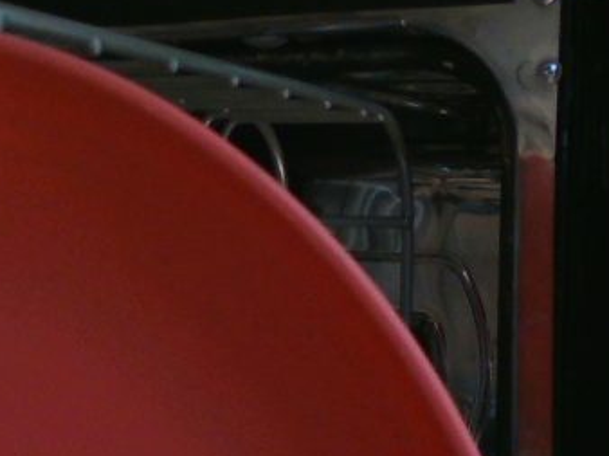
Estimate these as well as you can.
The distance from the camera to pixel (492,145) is 40.1 cm.
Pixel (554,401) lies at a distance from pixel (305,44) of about 16.0 cm.
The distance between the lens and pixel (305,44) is 41.8 cm.
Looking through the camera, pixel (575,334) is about 36.9 cm away.
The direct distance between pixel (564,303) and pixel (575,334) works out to 1.1 cm.
